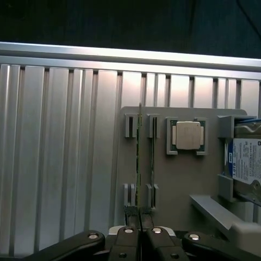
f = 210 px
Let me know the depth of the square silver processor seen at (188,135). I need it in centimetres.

It's about 33.2 cm away.

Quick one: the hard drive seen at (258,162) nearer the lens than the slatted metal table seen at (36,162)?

yes

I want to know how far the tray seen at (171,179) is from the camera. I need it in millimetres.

Roughly 341 mm.

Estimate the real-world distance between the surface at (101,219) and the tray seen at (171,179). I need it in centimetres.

Around 12.9 cm, point to point.

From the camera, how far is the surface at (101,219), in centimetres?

Estimated at 34.0 cm.

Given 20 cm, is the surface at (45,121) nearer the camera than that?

no

